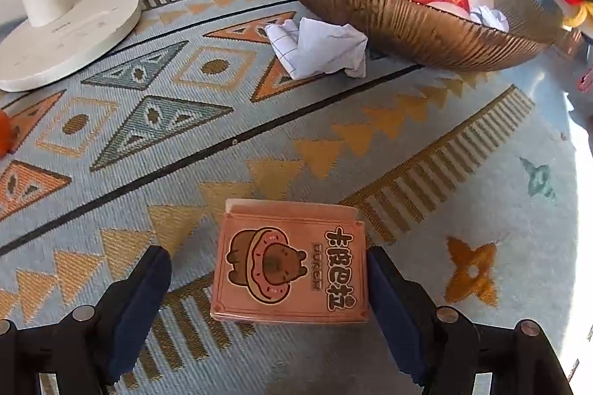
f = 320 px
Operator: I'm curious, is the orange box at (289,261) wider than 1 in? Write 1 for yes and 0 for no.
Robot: 1
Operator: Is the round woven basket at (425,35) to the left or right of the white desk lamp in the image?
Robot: right
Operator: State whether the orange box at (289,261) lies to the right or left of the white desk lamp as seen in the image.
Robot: right
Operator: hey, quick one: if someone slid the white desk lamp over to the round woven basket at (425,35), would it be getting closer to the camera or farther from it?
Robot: closer
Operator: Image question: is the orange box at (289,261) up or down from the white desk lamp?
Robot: down
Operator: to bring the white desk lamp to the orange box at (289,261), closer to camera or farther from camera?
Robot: closer
